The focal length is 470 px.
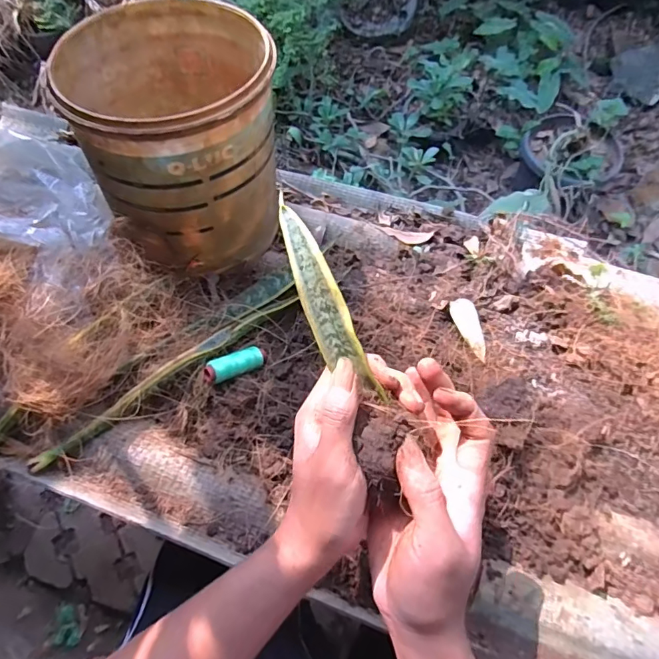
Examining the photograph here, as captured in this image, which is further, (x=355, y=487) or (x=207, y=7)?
(x=207, y=7)

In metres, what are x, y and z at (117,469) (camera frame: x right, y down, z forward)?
(-0.184, 0.121, 0.394)

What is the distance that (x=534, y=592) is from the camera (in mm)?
358

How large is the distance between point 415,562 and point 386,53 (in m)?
2.354

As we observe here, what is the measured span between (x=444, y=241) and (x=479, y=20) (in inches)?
81.77

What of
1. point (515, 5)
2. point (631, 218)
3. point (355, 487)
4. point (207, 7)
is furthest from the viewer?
point (515, 5)

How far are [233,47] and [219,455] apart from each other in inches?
14.98

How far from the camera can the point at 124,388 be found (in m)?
0.411

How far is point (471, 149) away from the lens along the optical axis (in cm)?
197.6

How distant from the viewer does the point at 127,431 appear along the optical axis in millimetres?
396

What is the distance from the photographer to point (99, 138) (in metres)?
0.341

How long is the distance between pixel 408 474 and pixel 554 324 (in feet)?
0.882

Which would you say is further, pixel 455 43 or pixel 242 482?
pixel 455 43

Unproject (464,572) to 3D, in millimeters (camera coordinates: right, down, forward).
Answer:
(70, 128, 256)

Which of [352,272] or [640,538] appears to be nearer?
[640,538]

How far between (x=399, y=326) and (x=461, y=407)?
197 millimetres

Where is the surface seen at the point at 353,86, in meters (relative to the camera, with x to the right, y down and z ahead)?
(0.097, -1.044, 2.020)

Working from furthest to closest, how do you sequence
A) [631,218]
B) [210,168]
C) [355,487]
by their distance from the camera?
[631,218]
[210,168]
[355,487]

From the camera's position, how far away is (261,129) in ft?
1.291

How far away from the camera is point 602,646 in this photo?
35.1 centimetres

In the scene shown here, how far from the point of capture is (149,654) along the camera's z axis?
29.4 centimetres

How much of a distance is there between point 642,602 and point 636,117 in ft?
7.430

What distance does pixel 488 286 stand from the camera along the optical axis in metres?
0.483
